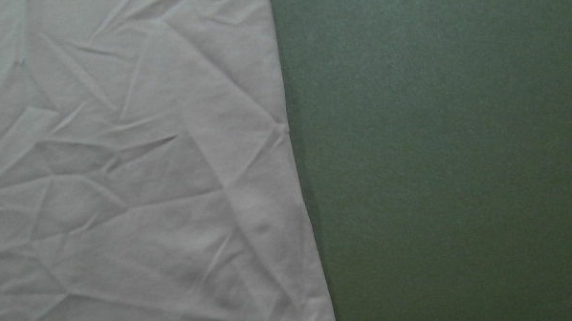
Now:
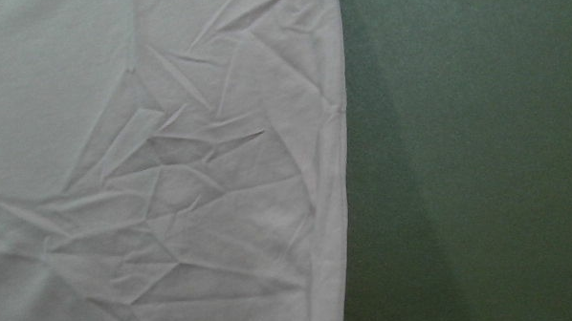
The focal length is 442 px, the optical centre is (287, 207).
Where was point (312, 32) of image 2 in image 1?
[237, 24]
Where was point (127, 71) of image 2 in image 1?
[16, 63]
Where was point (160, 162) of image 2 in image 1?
[50, 172]
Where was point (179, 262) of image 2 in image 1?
[68, 293]
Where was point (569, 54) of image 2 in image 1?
[521, 55]
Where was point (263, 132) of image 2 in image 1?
[175, 137]
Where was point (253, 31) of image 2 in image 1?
[166, 20]
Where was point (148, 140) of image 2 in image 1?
[37, 146]
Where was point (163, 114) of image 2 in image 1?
[56, 114]
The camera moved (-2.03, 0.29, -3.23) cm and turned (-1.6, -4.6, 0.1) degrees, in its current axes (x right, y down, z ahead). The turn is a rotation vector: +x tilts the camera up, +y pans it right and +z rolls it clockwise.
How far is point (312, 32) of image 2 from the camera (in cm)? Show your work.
Match in image 1: (237, 24)
Lens distortion: small
With the camera's turn undone = (237, 24) rotated by (1.6, 4.6, -0.1) degrees = (272, 11)
Shift in x = 272 - 312 = -40 px
Pixels from centre = 272 - 287 = -15 px
Depth = (focal length · move right - pixels from centre · move ahead) / shift = (442 · (-2.03) - (-15) · (-3.23)) / (-40) = (-897.26 - 48.45) / (-40) = -945.71 / (-40) = 23.6 cm
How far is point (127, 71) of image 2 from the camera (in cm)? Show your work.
Match in image 1: (16, 63)
Lens distortion: small
With the camera's turn undone = (16, 63) rotated by (1.6, 4.6, -0.1) degrees = (60, 56)
Shift in x = 60 - 127 = -67 px
Pixels from centre = 60 - 287 = -227 px
Depth = (focal length · move right - pixels from centre · move ahead) / shift = (442 · (-2.03) - (-227) · (-3.23)) / (-67) = (-897.26 - 733.21) / (-67) = -1630.47 / (-67) = 24.3 cm
